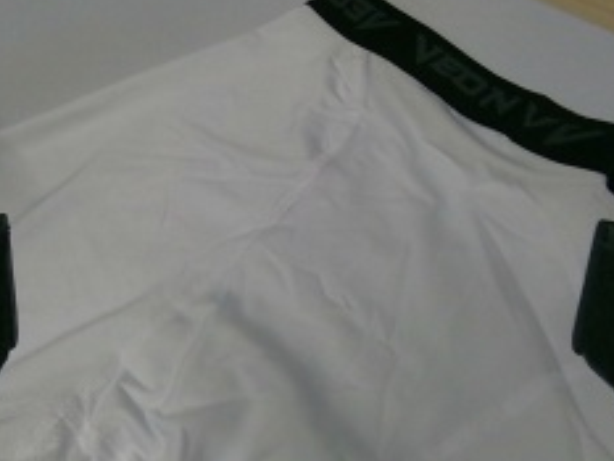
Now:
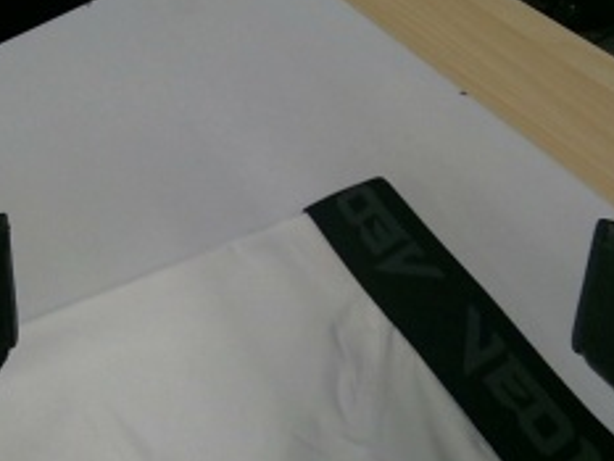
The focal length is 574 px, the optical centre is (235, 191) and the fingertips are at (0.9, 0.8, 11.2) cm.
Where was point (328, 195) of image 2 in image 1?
out of view
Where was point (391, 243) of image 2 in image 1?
[364, 14]
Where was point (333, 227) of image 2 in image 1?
[325, 10]
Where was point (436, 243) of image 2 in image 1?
[394, 9]
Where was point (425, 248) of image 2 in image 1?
[387, 13]
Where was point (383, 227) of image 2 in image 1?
[358, 6]
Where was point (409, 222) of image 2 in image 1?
[377, 2]
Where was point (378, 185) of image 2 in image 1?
out of view
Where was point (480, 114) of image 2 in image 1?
out of view
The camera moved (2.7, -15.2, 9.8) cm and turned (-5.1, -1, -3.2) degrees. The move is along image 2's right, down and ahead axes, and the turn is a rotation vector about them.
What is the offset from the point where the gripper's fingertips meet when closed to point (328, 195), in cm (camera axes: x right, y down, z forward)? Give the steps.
Same point in image 1: out of view, so can't triangulate
Depth ≈ 25.9 cm
Right of the camera = (x - centre x) × depth / focal length = (328 - 235) × 25.9 / 574 = 4.2 cm
Down from the camera = (y - centre y) × depth / focal length = (195 - 191) × 25.9 / 574 = 0.2 cm
Offset = (right, down, depth) - fingertips = (4.2, 0.2, 25.9) - (0.9, 0.8, 11.2) = (3.3, -0.6, 14.7) cm
Is that point where the fingertips would close? no
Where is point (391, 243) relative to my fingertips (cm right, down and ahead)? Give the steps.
Same point in image 1: (364, 14)
Lens distortion: small
Corrected for the turn = (364, 14) rotated by (5.1, 1, 3.2) degrees = (390, -36)
Disparity in y = -36 - 243 = -279 px
Pixels from centre = -36 - 191 = -227 px
Depth = (focal length × move down - pixels from centre × move ahead) / disparity = (574 × (-15.2) - (-227) × 9.8) / (-279) = (-8724.8 - (-2224.6)) / (-279) = -6500.2 / (-279) = 23.3 cm
Right of the camera = (x - centre x) × depth / focal length = (391 - 235) × 23.3 / 574 = 6.3 cm
Down from the camera = (y - centre y) × depth / focal length = (243 - 191) × 23.3 / 574 = 2.1 cm
Offset = (right, down, depth) - fingertips = (6.3, 2.1, 23.3) - (0.9, 0.8, 11.2) = (5.4, 1.3, 12.1) cm
Is that point where the fingertips would close? no
